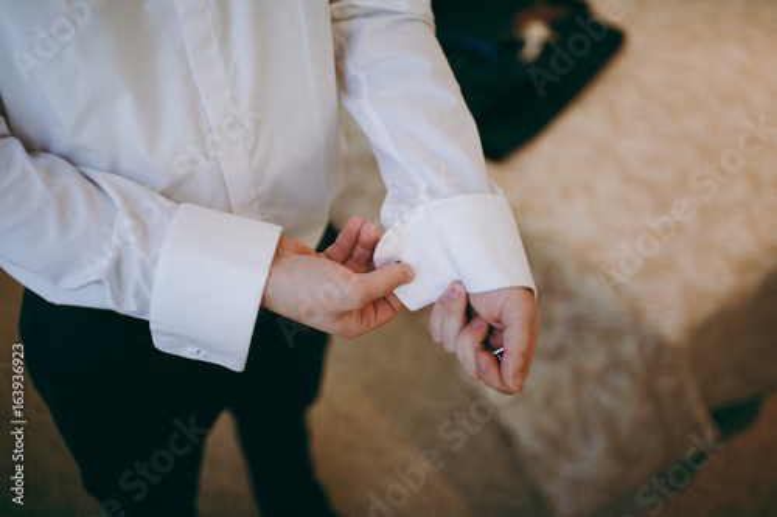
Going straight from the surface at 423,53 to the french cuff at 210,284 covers 11 in.
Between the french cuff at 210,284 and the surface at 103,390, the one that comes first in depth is the french cuff at 210,284.
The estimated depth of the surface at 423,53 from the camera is 21 in.
